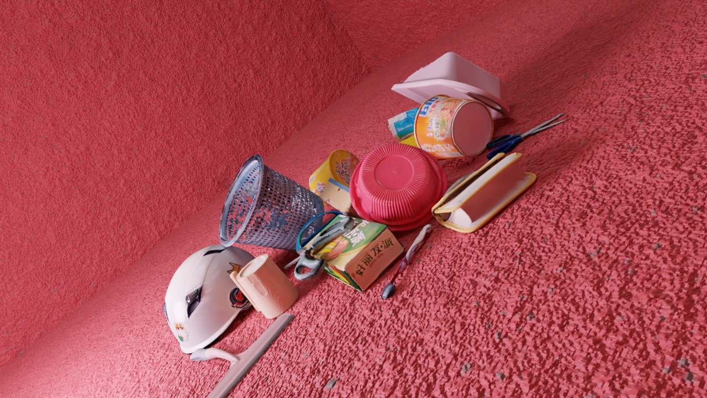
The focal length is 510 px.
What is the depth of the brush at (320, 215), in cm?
116.7
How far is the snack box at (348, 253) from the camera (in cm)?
98.1
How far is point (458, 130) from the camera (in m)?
1.06
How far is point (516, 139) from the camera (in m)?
1.01
